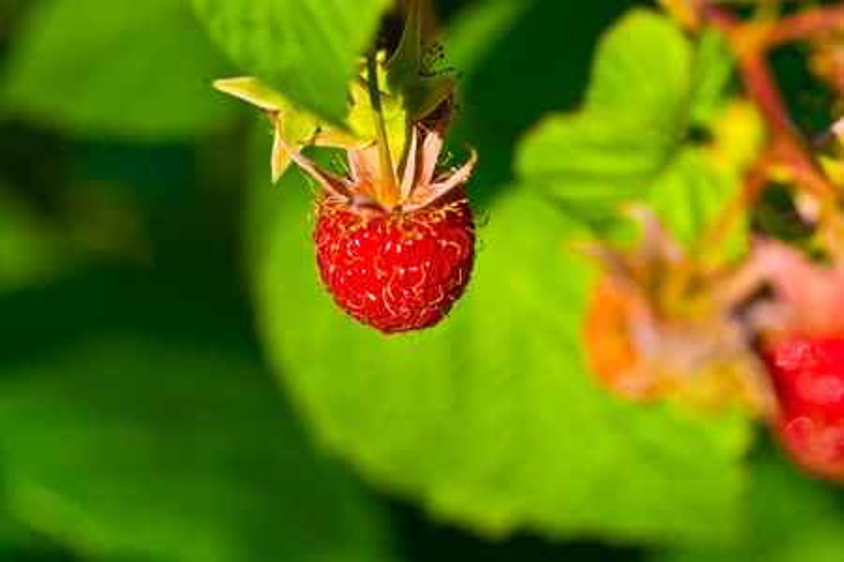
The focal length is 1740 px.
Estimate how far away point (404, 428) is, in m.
0.257
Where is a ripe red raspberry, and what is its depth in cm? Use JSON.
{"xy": [396, 261], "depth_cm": 15.3}
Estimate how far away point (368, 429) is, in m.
0.261
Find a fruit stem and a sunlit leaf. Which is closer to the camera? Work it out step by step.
Fruit stem: at (381, 139), depth ~ 13.8 cm
Sunlit leaf: at (646, 132), depth ~ 17.6 cm
Depths: 13.8 < 17.6
Closer: fruit stem
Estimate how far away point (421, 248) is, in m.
0.150
